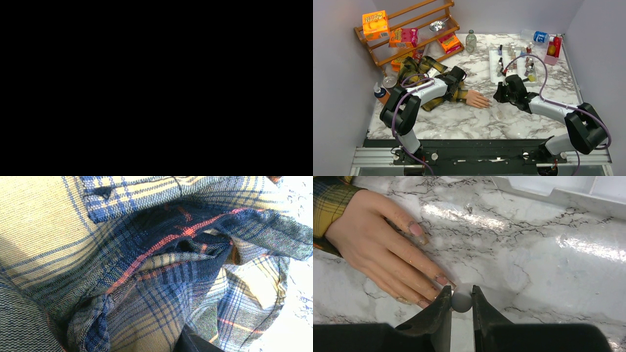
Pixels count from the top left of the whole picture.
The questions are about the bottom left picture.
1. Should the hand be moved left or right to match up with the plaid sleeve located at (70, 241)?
left
